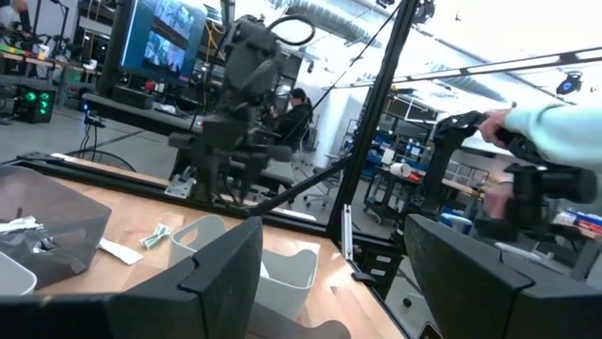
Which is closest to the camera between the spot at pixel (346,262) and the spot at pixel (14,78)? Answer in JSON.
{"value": "spot at pixel (346,262)"}
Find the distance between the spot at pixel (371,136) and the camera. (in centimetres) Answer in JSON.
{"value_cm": 79.8}
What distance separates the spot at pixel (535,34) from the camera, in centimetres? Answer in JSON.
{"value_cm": 364.2}
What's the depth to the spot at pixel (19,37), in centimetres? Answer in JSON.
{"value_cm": 345.5}
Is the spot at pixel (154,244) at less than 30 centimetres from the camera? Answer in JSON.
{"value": false}
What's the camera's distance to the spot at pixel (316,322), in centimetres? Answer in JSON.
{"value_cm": 45.3}
